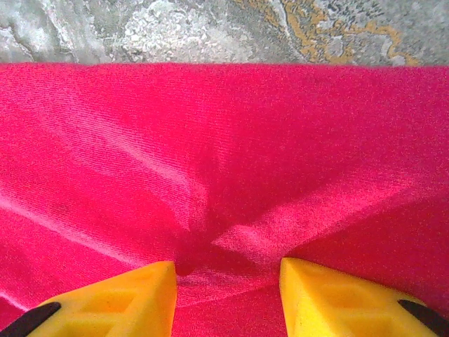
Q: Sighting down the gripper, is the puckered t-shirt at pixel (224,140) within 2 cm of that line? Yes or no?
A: No.
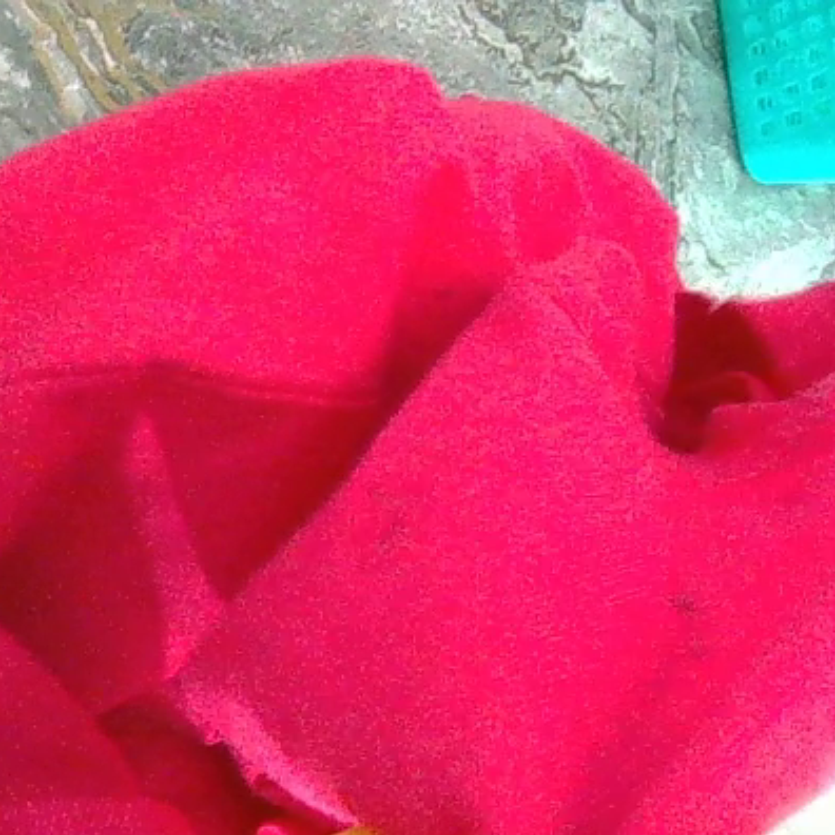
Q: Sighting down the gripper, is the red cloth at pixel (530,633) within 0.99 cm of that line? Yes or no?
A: No.
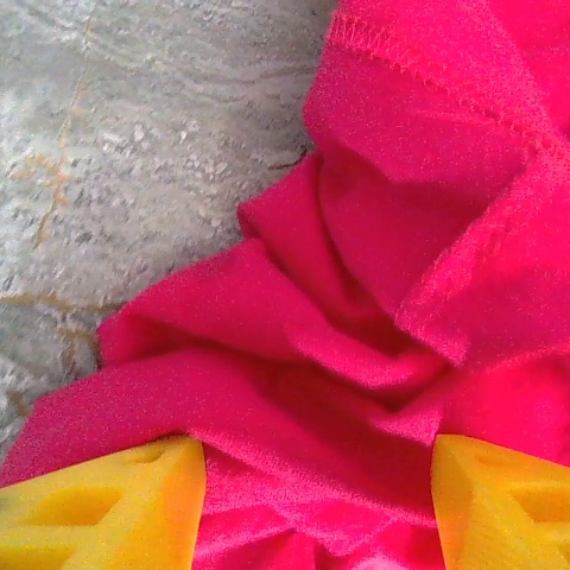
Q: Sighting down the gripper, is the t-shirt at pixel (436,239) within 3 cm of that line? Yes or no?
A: No.
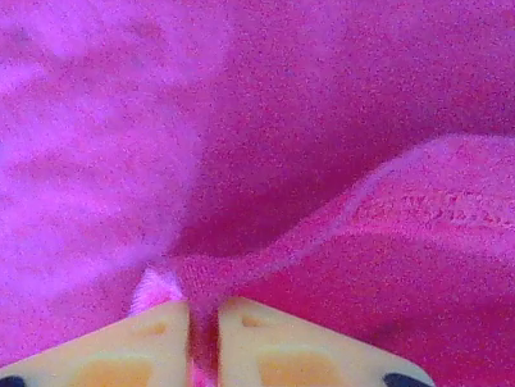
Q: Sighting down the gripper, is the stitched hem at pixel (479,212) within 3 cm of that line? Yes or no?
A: No.
